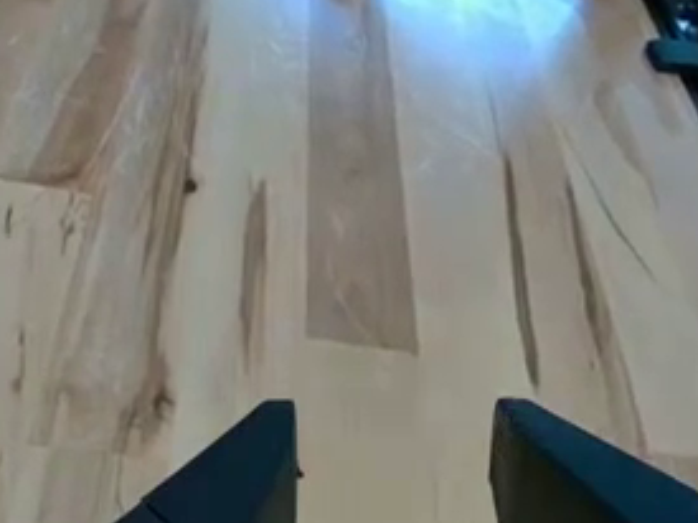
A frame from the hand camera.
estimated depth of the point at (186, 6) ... 43.3 cm
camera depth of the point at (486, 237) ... 36.9 cm
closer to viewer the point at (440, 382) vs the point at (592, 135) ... The point at (440, 382)
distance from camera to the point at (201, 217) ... 33.3 cm
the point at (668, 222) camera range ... 41.1 cm
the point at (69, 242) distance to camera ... 30.7 cm
